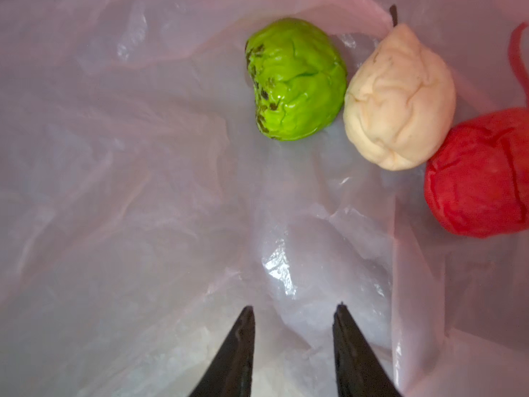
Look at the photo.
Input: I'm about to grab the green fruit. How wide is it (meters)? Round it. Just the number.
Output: 0.06
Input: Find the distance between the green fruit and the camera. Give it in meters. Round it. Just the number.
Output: 0.15
